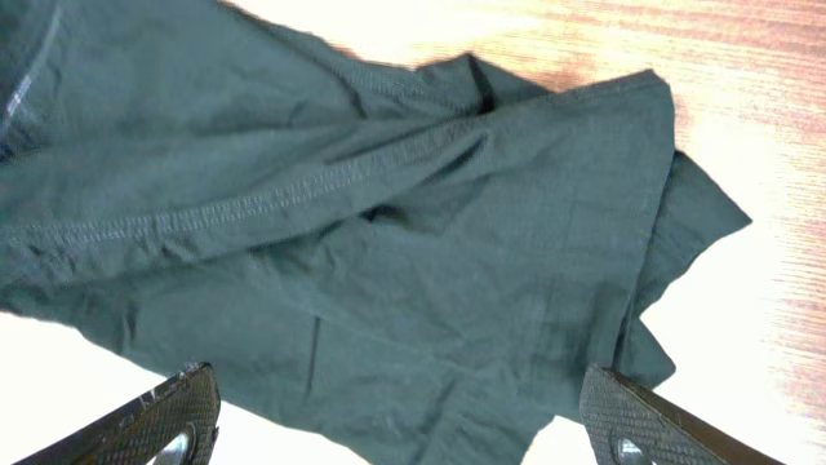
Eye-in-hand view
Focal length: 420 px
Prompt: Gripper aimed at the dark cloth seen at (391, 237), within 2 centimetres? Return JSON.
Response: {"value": false}

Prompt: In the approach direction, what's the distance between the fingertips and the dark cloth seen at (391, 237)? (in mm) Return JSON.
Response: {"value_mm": 151}

